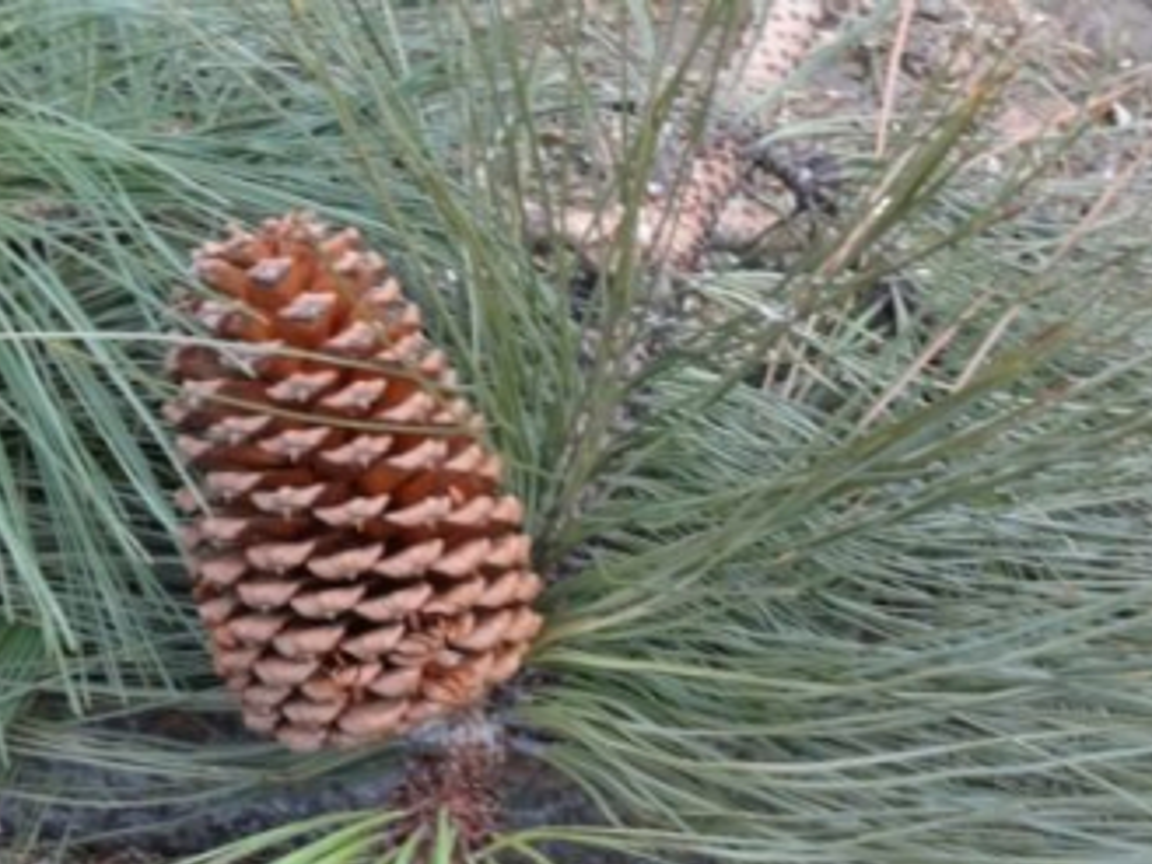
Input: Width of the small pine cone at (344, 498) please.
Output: 8 cm
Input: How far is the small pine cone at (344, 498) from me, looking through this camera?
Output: 89 cm
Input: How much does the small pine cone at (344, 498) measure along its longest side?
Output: 13 cm
